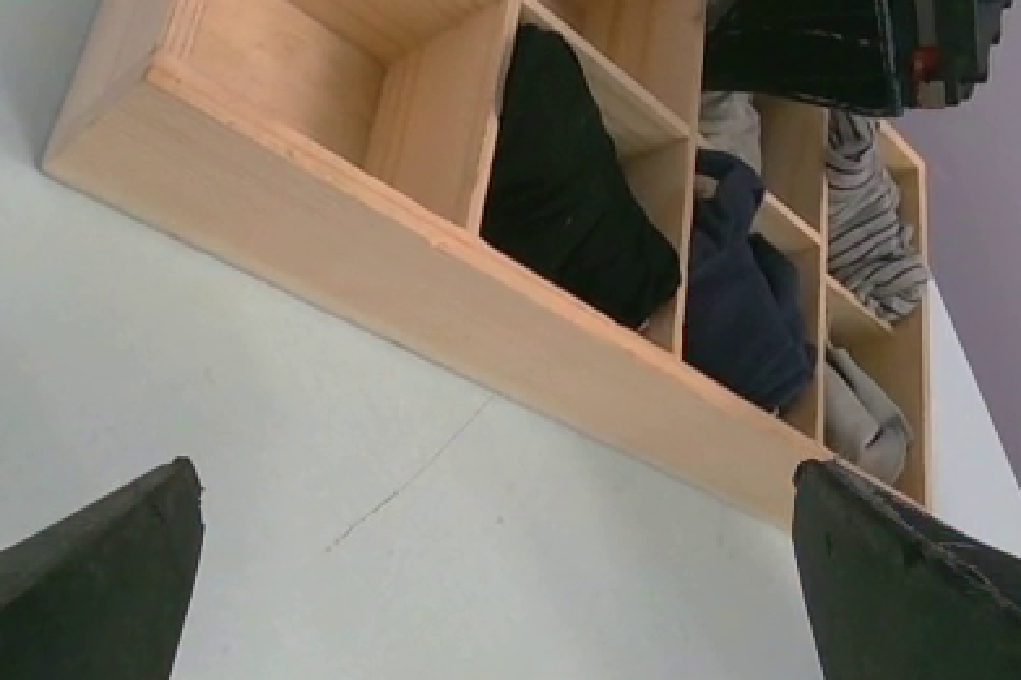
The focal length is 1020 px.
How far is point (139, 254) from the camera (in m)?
0.231
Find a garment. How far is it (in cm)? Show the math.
Position in the image: (879, 267)
Endpoints: (828, 128), (896, 319)
Size in the image = √((896 - 828)² + (319 - 128)²) = 203 px
True size ≈ 7.9 cm
Distance from the camera = focal length · true size / size in the image = 1020 · 7.9 / 203 = 39.7 cm
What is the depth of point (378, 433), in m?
0.268
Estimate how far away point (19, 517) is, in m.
0.203
